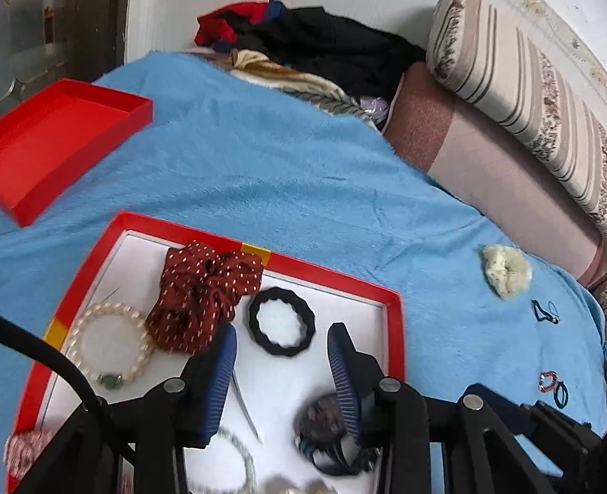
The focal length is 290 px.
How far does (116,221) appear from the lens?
7.97 inches

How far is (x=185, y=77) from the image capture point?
1.226 feet

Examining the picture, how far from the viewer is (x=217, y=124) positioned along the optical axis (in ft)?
1.170

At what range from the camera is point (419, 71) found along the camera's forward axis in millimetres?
480

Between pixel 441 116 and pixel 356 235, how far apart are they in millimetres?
345

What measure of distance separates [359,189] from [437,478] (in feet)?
1.144

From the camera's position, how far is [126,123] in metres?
0.280

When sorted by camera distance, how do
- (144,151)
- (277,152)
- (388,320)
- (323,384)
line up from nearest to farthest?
(323,384) → (388,320) → (144,151) → (277,152)

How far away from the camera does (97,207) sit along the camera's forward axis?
8.64 inches

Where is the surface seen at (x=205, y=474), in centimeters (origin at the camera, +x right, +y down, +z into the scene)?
(-6.1, 14.8, 13.3)

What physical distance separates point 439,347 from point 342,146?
312 mm

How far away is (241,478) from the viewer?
0.139 meters

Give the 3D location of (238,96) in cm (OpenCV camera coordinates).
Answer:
(-9.7, -23.5, 39.1)

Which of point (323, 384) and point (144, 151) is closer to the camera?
point (323, 384)

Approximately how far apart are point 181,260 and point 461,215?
1.503 feet

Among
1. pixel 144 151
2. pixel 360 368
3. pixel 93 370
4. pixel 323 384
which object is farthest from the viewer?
pixel 144 151

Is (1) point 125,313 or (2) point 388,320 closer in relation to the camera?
(1) point 125,313

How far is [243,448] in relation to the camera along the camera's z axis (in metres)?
0.153

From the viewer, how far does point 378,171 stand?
427mm

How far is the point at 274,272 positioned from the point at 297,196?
0.361ft

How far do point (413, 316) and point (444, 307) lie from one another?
55mm

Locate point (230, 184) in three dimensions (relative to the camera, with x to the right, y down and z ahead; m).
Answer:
(-0.076, -0.065, 0.287)

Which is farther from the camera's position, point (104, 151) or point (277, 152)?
point (277, 152)
